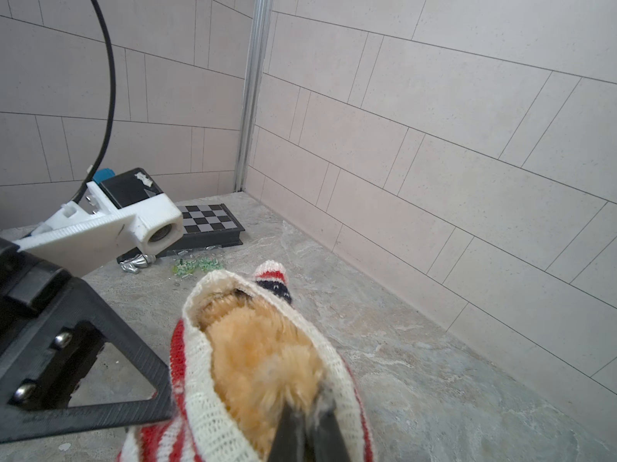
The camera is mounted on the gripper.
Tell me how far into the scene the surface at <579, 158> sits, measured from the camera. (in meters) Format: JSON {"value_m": 0.43}
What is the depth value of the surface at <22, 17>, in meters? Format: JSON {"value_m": 0.43}
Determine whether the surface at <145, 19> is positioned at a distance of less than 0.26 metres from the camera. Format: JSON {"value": false}
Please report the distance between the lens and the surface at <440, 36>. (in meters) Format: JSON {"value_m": 0.51}
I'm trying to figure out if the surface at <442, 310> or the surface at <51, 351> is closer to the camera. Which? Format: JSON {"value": "surface at <51, 351>"}
